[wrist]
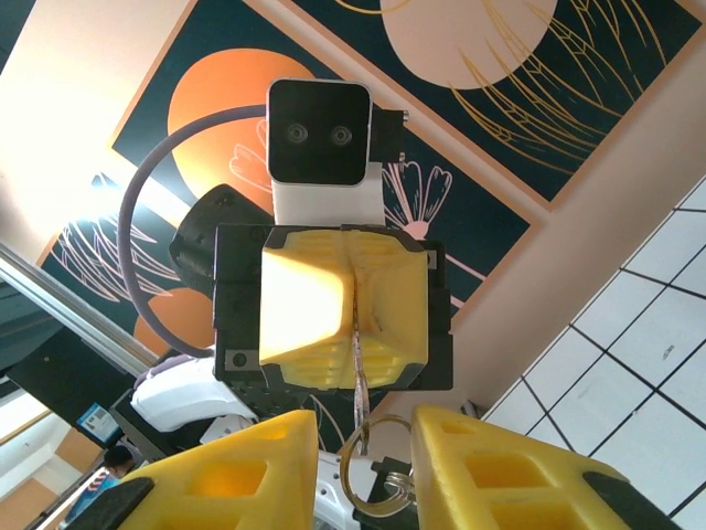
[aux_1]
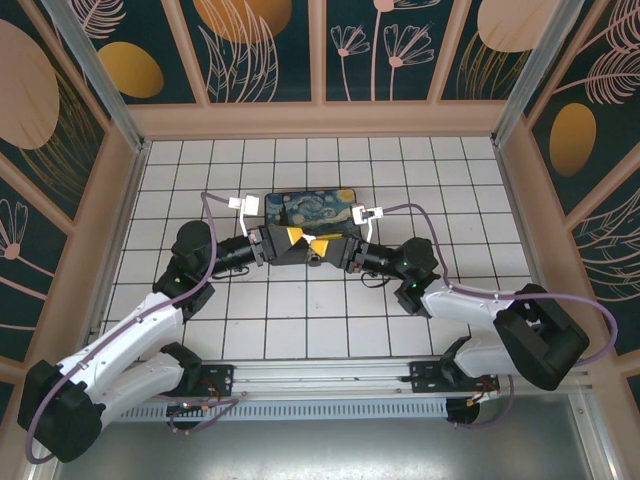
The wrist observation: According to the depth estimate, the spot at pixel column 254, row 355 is 186 millimetres from the camera.
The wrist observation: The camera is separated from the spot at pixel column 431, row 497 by 71 millimetres.
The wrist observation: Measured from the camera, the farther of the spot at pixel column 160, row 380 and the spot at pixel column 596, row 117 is the spot at pixel column 596, row 117.
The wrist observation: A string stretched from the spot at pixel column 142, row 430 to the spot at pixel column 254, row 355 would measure 315 millimetres.
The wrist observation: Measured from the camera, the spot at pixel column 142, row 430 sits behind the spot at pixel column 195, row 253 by 167 millimetres.
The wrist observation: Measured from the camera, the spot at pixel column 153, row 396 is 407 millimetres away.
